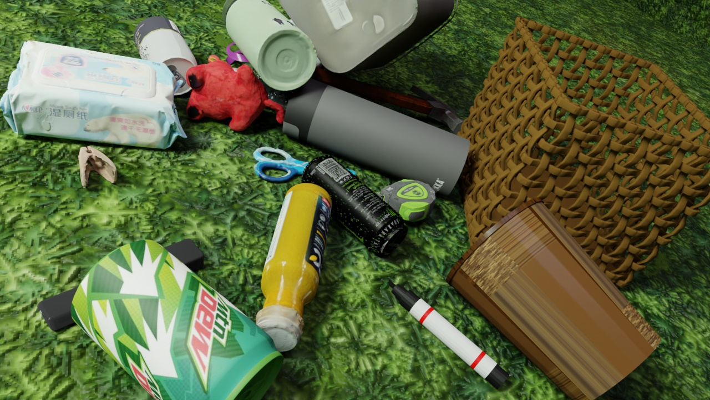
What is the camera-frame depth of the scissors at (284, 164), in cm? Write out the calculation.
Edges: (254, 152), (302, 174)
Real size across the line of sight ≈ 6.8 cm
Size in the image = √((302 − 254)² + (174 − 152)²) = 53 px
Focal length ≈ 510 px
Depth = focal length × real size / size in the image = 510 × 6.8 / 53 = 65.4 cm
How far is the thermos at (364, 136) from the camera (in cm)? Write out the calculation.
Edges: (286, 103), (462, 171)
Real size across the line of sight ≈ 25.2 cm
Size in the image = √((462 − 286)² + (171 − 103)²) = 189 px
Depth = focal length × real size / size in the image = 510 × 25.2 / 189 = 68.0 cm
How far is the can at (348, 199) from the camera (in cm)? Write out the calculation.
Edges: (309, 161), (398, 246)
Real size across the line of sight ≈ 14.1 cm
Size in the image = √((398 − 309)² + (246 − 161)²) = 123 px
Depth = focal length × real size / size in the image = 510 × 14.1 / 123 = 58.5 cm
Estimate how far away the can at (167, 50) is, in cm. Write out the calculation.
Edges: (145, 18), (186, 92)
Real size across the line of sight ≈ 11.6 cm
Size in the image = √((186 − 145)² + (92 − 18)²) = 85 px
Depth = focal length × real size / size in the image = 510 × 11.6 / 85 = 69.6 cm
